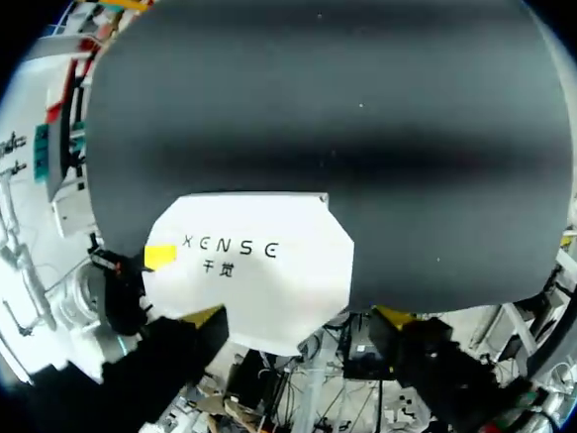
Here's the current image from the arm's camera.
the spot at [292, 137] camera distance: 0.230 metres.
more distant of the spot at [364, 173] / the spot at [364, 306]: The spot at [364, 306].
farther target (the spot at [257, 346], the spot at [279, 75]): The spot at [279, 75].
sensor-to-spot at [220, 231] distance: 0.224 metres.
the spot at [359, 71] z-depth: 0.184 metres.
